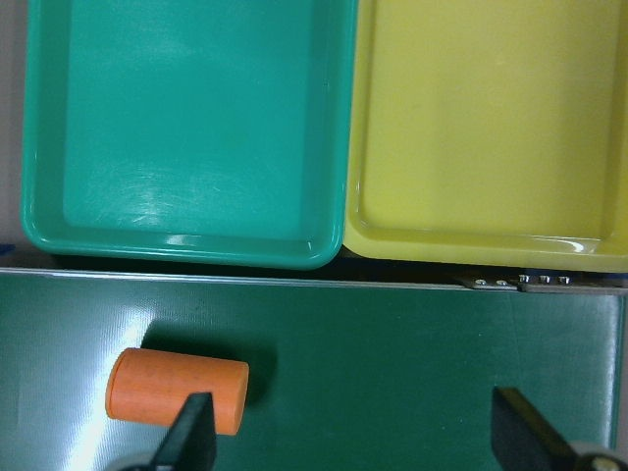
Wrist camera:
How far does the hand have to reach forward to get level with the orange cylinder at (151, 383) in millimetres? Just the number.
120
How far left or right of the fingertips is the orange cylinder at (151, 383) in millimetres? Just the number. Count right as positive.
-115
